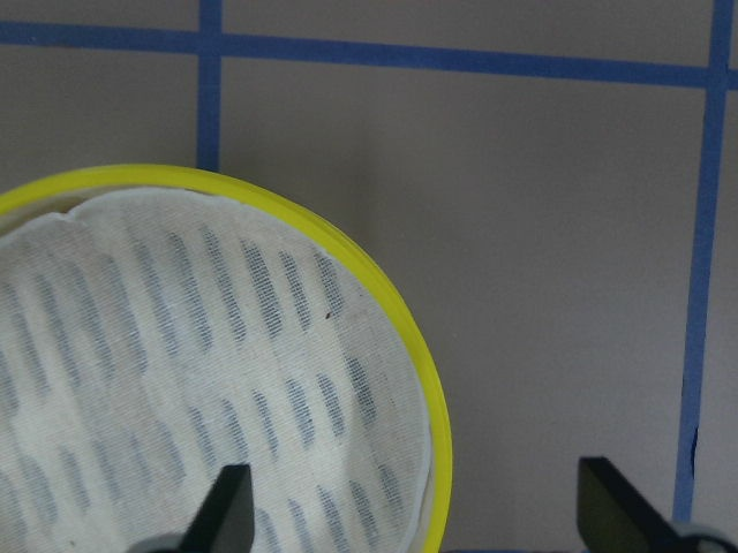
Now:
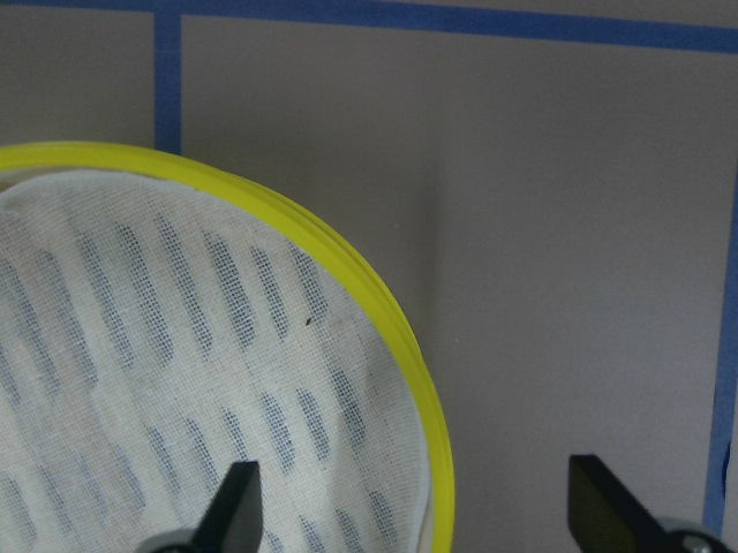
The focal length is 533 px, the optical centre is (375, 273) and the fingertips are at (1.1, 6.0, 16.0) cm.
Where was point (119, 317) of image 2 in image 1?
[168, 311]
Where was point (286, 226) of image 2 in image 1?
[313, 231]
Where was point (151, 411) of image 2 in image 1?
[193, 393]
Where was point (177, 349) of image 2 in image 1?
[216, 339]
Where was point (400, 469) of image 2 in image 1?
[405, 444]
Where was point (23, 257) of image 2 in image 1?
[88, 260]
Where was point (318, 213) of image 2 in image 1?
[335, 223]
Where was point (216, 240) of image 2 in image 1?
[251, 246]
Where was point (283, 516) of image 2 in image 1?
[303, 486]
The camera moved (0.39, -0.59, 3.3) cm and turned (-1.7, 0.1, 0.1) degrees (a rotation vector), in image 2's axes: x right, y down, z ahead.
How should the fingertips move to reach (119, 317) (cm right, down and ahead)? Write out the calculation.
Match in image 1: (168, 311)
Lens distortion: small
With the camera's turn undone = (168, 311) rotated by (1.7, -0.1, -0.1) degrees = (167, 296)
Shift in x = 167 - 119 = 48 px
Pixels from centre = 167 - 375 = -208 px
Depth = (focal length * move right - pixels from centre * move ahead) / shift = (533 * 0.39 - (-208) * 3.3) / 48 = (207.87 - (-686.4)) / 48 = 894.27 / 48 = 18.6 cm
Right of the camera = (x - centre x) * depth / focal length = (119 - 375) * 18.6 / 533 = -8.9 cm
Down from the camera = (y - centre y) * depth / focal length = (317 - 273) * 18.6 / 533 = 1.5 cm
From the fingertips = (right, down, depth) - fingertips = (-8.9, 1.5, 18.6) - (1.1, 6.0, 16.0) = (-10.0, -4.5, 2.6) cm
If I closed now, would that point be between the fingertips? no
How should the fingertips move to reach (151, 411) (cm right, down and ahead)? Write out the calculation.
Match in image 1: (193, 393)
Lens distortion: small
With the camera's turn undone = (193, 393) rotated by (1.7, -0.1, -0.1) degrees = (193, 377)
Shift in x = 193 - 151 = 42 px
Pixels from centre = 193 - 375 = -182 px
Depth = (focal length * move right - pixels from centre * move ahead) / shift = (533 * 0.39 - (-182) * 3.3) / 42 = (207.87 - (-600.6)) / 42 = 808.47 / 42 = 19.2 cm
Right of the camera = (x - centre x) * depth / focal length = (151 - 375) * 19.2 / 533 = -8.1 cm
Down from the camera = (y - centre y) * depth / focal length = (411 - 273) * 19.2 / 533 = 5.0 cm
From the fingertips = (right, down, depth) - fingertips = (-8.1, 5.0, 19.2) - (1.1, 6.0, 16.0) = (-9.2, -1.0, 3.2) cm
If I closed now, would that point be between the fingertips? no
